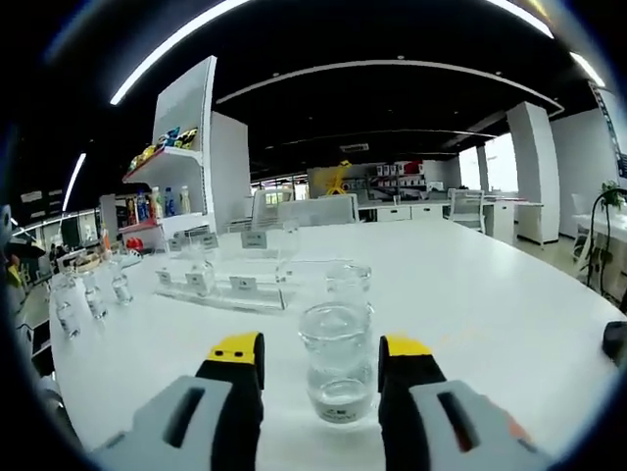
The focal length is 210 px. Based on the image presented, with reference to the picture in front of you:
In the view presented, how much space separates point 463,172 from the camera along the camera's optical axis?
4.290 meters

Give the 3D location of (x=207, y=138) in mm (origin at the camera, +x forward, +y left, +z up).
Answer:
(1061, 727, 620)

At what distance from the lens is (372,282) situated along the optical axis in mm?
354

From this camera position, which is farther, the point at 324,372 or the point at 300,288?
the point at 300,288

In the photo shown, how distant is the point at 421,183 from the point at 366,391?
17.833 ft

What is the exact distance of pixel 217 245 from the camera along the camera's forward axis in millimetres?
351

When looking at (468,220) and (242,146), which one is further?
(242,146)

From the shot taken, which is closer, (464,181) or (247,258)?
(247,258)

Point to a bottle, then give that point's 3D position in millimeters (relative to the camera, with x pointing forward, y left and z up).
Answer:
(338, 359), at (94, -9, -64)

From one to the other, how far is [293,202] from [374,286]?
975 millimetres

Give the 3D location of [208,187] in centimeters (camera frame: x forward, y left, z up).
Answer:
(110.4, 69.3, 29.7)

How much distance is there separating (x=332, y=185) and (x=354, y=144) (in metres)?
3.055

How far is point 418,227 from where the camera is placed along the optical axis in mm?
831

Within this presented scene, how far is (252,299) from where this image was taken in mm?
293

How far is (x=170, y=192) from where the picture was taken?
1.113 metres

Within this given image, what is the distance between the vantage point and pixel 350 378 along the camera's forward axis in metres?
0.096

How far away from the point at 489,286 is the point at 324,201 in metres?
1.018

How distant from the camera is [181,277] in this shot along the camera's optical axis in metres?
0.331
